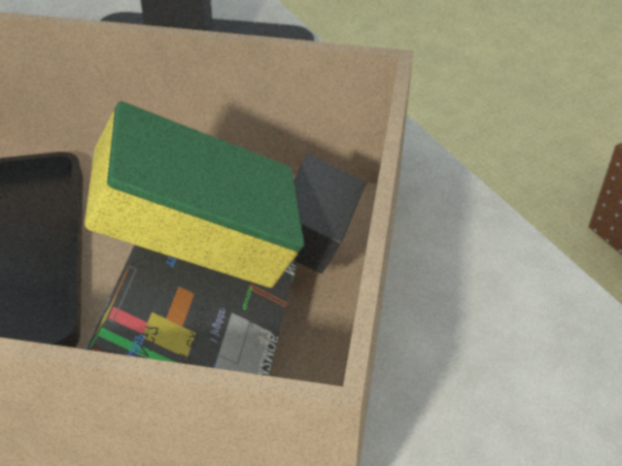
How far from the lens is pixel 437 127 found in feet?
7.484

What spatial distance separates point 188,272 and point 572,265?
282 mm

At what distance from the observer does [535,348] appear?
1.747ft

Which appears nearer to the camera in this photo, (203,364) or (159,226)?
(159,226)

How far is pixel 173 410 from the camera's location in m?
0.384

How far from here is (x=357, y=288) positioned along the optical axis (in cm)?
56.5

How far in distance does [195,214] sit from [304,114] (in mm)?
216

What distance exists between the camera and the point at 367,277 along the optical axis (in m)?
0.413

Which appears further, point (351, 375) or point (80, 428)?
point (80, 428)

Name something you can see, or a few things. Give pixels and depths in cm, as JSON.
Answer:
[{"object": "sponge", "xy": [192, 197], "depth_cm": 42.2}]

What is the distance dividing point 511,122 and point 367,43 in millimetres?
574

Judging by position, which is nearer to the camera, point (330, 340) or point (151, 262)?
point (151, 262)

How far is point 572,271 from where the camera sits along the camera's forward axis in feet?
1.913

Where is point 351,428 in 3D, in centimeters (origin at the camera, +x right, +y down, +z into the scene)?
(1.8, 8.9, 36.9)

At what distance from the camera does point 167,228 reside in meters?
0.423

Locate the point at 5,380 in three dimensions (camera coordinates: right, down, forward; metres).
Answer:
(-0.147, 0.071, 0.390)

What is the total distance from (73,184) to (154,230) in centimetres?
22.4

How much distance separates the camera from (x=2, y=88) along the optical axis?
644mm
